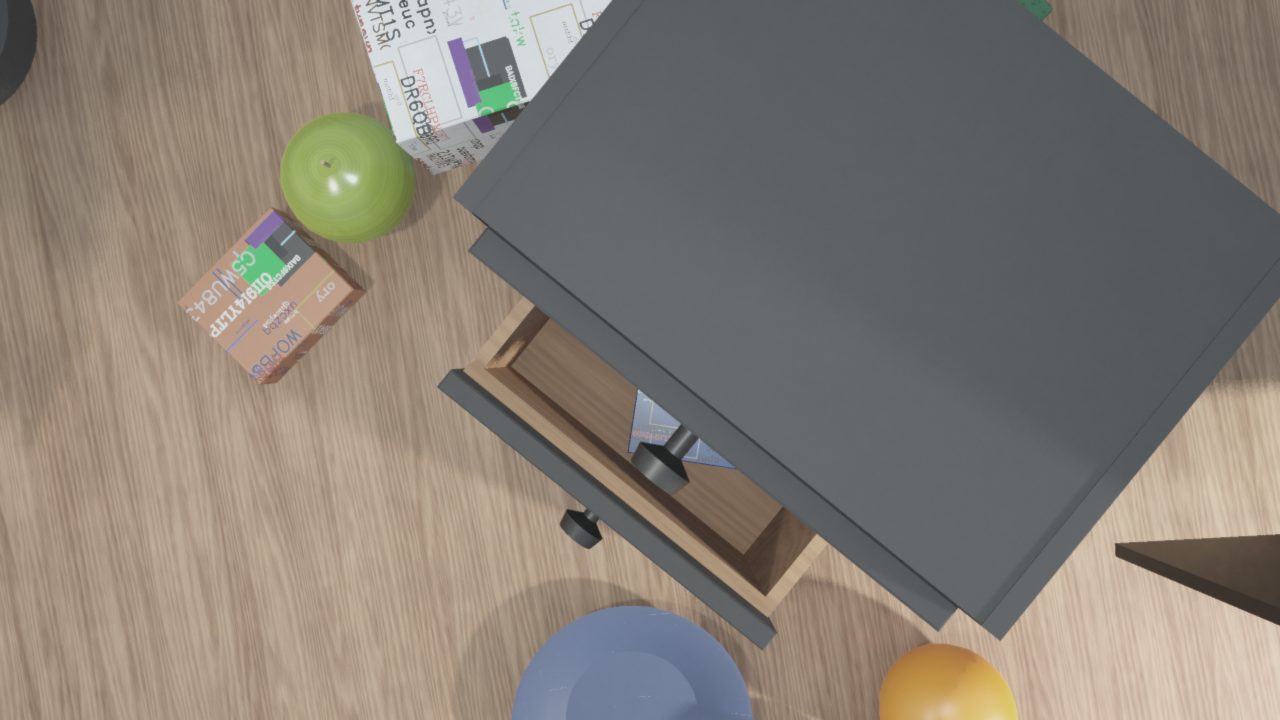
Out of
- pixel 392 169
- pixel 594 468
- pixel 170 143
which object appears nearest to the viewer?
pixel 594 468

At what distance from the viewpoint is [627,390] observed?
1.904 ft

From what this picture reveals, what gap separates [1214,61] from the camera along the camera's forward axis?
23.26 inches

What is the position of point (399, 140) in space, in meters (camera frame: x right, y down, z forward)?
(-0.138, -0.126, 0.501)

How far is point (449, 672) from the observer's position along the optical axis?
593 mm

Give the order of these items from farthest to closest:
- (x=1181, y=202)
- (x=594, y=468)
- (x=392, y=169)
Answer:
(x=392, y=169)
(x=594, y=468)
(x=1181, y=202)

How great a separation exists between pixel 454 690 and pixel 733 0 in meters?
0.481

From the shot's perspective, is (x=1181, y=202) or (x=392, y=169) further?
(x=392, y=169)

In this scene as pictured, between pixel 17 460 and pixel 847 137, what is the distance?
0.591 metres

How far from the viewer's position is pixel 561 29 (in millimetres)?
501

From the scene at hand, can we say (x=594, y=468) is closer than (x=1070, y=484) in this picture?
No

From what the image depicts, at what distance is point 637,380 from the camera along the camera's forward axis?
0.314 m

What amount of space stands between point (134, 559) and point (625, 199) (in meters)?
0.484

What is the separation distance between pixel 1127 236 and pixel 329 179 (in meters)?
0.417

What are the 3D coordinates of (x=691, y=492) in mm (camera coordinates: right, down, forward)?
(34, 88, 581)

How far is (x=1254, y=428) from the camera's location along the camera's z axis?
592mm

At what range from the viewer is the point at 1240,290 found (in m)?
0.303

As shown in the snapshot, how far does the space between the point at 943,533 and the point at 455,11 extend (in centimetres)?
38.9

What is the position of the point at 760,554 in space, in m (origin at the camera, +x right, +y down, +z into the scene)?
(0.075, 0.122, 0.546)

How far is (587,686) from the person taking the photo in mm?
589

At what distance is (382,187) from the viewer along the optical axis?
0.527 metres

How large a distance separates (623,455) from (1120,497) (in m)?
0.338

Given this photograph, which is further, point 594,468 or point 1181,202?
point 594,468
